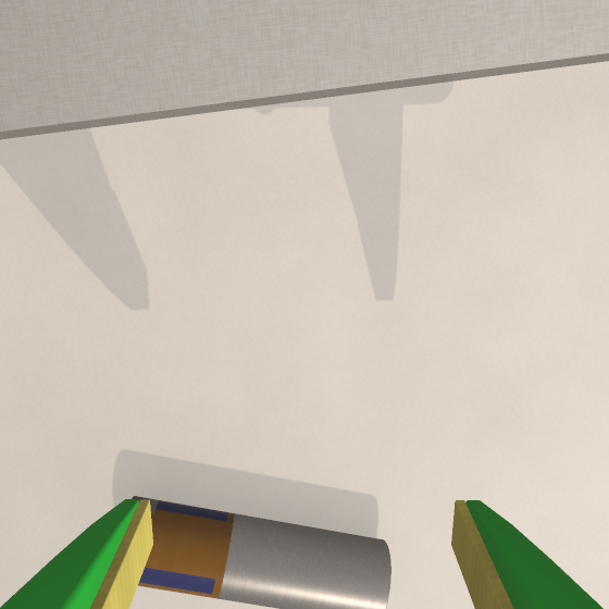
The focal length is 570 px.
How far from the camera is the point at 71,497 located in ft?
0.51

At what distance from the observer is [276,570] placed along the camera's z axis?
0.14 metres

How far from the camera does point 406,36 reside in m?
0.84

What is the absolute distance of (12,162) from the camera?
0.14 meters

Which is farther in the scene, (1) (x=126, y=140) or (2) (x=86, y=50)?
(2) (x=86, y=50)

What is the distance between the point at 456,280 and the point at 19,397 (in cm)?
11.8

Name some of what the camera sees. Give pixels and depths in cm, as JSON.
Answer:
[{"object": "battery", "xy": [263, 560], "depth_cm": 14.2}]

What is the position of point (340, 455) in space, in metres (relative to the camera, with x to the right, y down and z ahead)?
(0.010, 0.042, 0.157)

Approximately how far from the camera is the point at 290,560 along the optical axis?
0.471 ft

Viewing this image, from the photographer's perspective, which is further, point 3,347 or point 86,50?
point 86,50

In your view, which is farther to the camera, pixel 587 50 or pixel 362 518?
pixel 587 50

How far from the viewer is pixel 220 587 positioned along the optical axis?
0.14 meters

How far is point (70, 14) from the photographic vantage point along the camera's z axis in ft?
2.66

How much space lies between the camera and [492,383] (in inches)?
6.05

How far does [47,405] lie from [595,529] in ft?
0.52

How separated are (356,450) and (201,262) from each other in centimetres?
6.6

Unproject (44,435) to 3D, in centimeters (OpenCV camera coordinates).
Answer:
(-7.0, 3.5, 15.2)

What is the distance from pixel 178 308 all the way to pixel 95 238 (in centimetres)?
2.6
